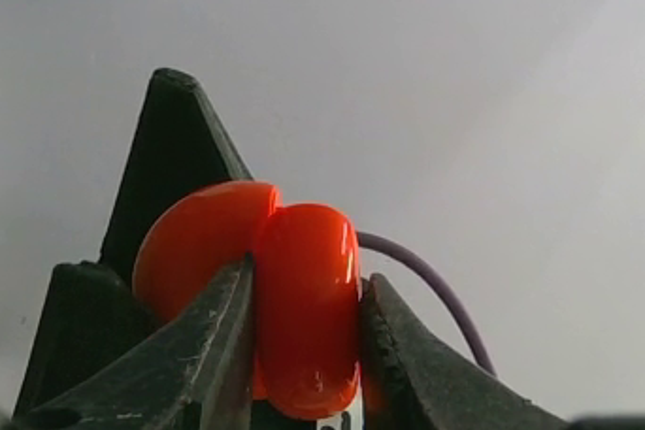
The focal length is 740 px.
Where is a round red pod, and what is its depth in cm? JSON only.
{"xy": [304, 251], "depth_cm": 13.9}
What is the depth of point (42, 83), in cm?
70.4
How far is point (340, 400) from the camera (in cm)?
14.0
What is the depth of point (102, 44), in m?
0.709
